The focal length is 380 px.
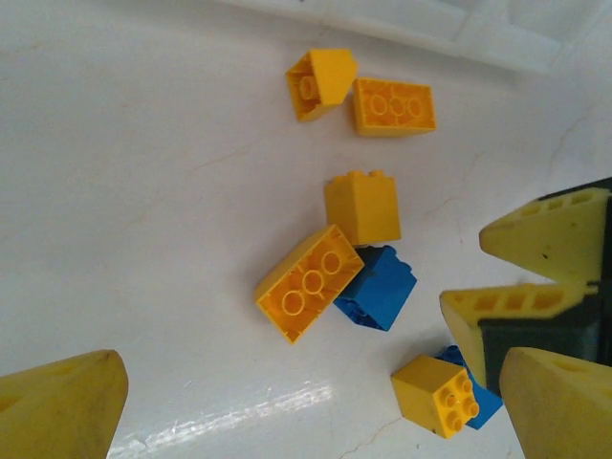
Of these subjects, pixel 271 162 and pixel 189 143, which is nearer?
pixel 189 143

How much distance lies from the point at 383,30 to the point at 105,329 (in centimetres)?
22.9

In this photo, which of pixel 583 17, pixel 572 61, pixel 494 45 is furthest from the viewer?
pixel 572 61

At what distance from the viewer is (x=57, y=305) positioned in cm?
16.6

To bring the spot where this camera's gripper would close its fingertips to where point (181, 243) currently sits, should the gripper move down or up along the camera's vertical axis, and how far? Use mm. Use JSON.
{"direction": "up", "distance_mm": 27}

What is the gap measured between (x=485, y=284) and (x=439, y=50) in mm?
186

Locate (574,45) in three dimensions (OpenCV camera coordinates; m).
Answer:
(0.224, -0.154, 0.312)

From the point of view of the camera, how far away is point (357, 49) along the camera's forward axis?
0.26 metres

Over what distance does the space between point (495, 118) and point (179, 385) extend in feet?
1.07

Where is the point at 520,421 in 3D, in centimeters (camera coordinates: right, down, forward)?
(5.0, 4.5, 8.7)

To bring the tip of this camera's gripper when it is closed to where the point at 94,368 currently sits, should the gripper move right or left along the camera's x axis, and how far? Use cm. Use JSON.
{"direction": "left", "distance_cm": 4.8}

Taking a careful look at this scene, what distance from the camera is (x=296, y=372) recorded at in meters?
0.22

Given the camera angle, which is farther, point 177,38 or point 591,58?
point 591,58

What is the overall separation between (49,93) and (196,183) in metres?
0.08

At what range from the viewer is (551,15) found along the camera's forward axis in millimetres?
320

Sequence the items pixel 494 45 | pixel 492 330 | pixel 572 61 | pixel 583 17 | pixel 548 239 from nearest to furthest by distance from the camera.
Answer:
1. pixel 492 330
2. pixel 548 239
3. pixel 494 45
4. pixel 583 17
5. pixel 572 61

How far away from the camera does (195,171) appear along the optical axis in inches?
7.90

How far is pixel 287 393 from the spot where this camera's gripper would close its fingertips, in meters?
0.14

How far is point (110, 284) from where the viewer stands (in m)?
0.18

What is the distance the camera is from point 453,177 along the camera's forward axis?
30.0cm

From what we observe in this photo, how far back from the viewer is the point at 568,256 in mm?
191

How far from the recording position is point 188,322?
0.19m

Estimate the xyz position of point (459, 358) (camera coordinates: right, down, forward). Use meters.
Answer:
(0.105, 0.089, 0.257)

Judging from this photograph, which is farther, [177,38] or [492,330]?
[177,38]

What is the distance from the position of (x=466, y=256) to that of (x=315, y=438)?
0.582 feet

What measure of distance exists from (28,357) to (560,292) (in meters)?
0.22

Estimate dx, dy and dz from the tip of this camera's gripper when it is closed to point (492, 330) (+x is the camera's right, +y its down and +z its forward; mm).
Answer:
(67, 3, 44)
